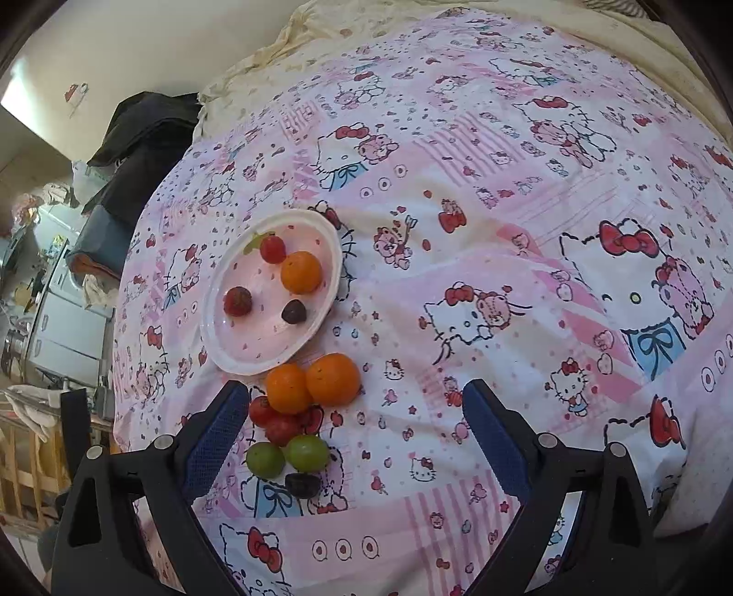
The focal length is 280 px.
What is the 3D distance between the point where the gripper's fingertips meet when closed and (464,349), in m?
0.088

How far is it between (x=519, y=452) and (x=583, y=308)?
13.3 centimetres

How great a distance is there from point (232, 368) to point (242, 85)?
124.5 cm

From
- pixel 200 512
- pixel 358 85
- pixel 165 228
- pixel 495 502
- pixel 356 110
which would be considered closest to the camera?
pixel 495 502

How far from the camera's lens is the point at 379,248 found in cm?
26.7

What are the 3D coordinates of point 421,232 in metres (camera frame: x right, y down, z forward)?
(0.060, -0.065, 0.244)

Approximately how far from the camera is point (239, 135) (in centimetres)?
58.4

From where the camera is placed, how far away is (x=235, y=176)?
1.526ft

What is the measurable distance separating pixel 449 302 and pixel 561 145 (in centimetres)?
20.5

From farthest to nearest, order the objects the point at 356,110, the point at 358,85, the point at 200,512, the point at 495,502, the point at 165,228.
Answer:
the point at 165,228, the point at 358,85, the point at 356,110, the point at 200,512, the point at 495,502

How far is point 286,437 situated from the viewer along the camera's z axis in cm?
21.3

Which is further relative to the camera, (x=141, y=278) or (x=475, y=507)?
(x=141, y=278)

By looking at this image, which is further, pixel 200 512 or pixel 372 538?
pixel 200 512

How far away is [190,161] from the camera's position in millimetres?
609

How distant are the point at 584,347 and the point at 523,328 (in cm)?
4.6

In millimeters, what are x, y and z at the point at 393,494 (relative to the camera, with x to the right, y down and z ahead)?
(26, 129, 160)

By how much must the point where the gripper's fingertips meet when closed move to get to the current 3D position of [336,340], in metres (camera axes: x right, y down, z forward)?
(-0.018, -0.005, 0.119)

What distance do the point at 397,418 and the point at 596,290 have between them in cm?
17.7

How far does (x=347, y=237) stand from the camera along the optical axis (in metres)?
0.291

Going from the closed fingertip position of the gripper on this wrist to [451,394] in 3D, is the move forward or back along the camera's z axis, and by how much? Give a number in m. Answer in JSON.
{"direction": "forward", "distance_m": 0.046}

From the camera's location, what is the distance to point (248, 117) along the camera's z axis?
26.18 inches

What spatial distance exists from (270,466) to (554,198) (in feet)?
1.066

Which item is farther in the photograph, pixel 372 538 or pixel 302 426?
pixel 302 426

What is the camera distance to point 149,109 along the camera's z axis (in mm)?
754

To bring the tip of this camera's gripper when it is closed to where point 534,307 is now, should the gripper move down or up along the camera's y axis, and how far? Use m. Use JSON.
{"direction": "up", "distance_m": 0.035}

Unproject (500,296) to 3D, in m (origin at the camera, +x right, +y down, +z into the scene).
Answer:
(0.102, -0.006, 0.180)

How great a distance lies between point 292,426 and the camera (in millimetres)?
218
